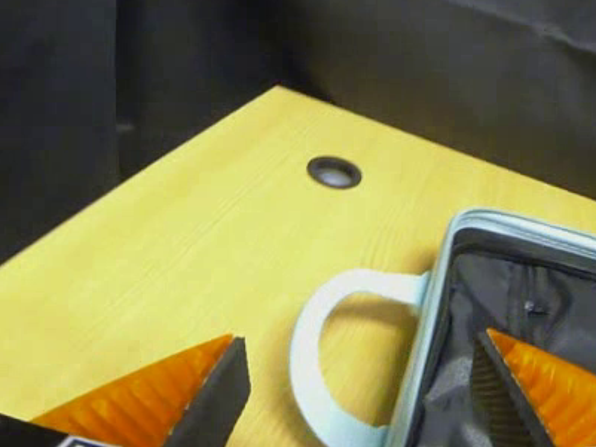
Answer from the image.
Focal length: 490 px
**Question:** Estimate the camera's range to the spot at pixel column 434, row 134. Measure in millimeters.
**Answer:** 502 mm

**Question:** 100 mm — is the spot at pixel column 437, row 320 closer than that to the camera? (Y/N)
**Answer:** N

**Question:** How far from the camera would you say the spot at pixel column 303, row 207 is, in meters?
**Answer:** 0.371 m

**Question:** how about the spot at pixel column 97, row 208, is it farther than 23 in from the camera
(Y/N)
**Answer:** N

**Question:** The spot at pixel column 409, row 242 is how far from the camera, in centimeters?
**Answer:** 35.6 cm

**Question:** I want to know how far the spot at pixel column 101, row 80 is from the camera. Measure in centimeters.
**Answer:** 51.9 cm

